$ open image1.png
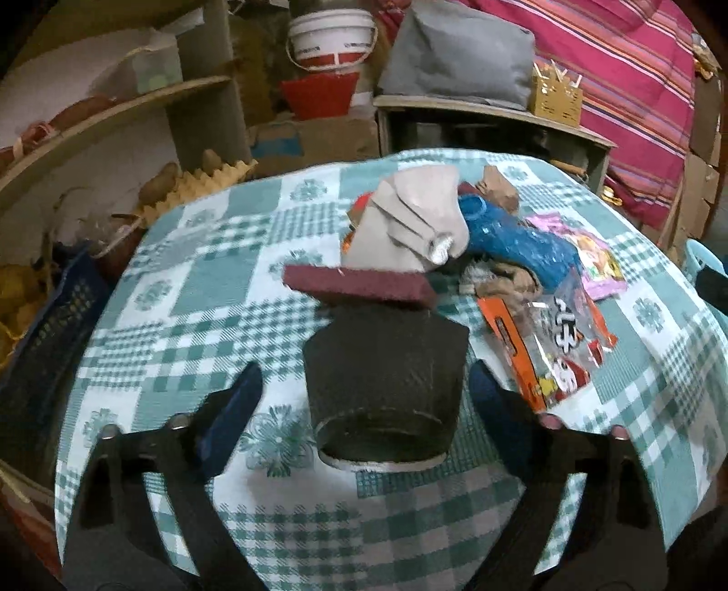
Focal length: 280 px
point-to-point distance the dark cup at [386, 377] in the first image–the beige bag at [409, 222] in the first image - 10.0 cm.
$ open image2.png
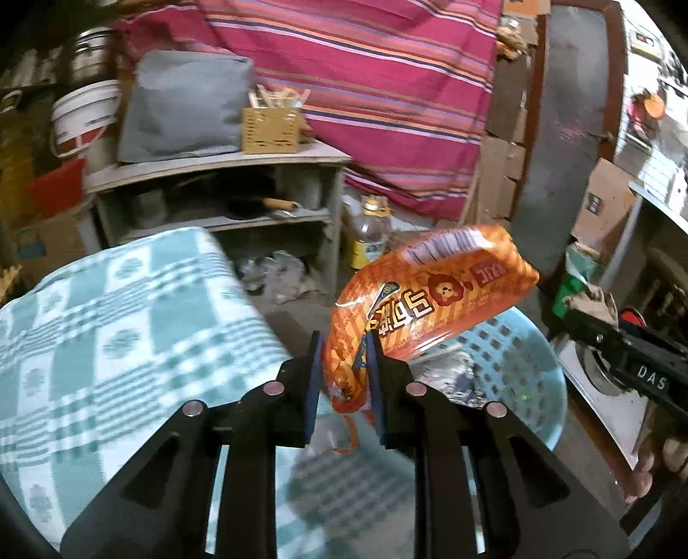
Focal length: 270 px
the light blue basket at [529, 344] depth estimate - 25.6 cm.
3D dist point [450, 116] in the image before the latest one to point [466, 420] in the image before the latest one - 90.6 cm.
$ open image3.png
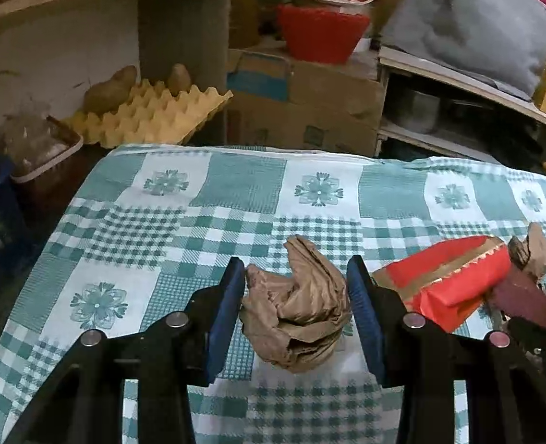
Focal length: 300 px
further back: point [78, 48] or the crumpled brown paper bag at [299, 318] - Point [78, 48].
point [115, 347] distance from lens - 7.0 cm.
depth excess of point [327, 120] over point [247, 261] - 37.2 cm.
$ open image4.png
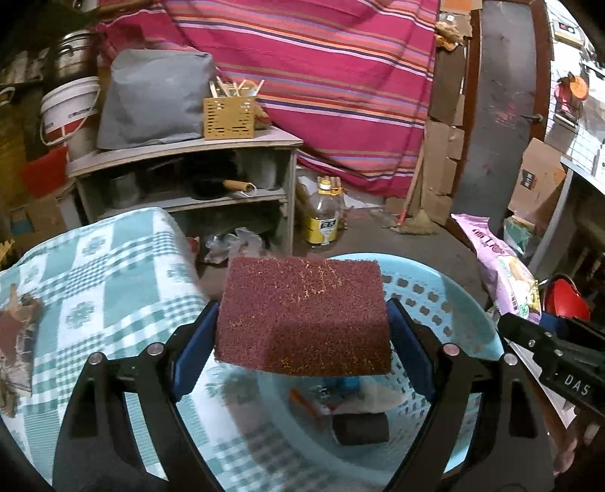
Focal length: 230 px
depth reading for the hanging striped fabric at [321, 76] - 86.8 cm.
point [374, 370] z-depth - 9.1 cm.
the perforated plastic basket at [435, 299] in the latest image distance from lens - 26.0 cm.
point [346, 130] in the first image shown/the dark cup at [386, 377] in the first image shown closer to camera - The dark cup at [386, 377] in the first image shown.
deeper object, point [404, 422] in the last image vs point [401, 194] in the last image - Point [401, 194] in the last image.
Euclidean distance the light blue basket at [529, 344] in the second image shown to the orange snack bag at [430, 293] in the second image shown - 23.8 cm.
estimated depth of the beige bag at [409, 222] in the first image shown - 16.8 cm.
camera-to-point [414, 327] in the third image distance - 6.9 cm.
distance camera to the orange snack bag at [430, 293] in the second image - 12.3 cm.
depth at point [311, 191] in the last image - 118.3 cm.
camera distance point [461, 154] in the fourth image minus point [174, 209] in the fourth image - 50.2 cm.
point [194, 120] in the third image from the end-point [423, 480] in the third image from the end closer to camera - Point [423, 480] in the third image from the end.
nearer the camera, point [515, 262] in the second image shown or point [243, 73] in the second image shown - Point [515, 262] in the second image shown.
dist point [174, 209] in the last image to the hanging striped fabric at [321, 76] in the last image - 84.1 cm.
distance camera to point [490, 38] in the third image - 49.5 cm.
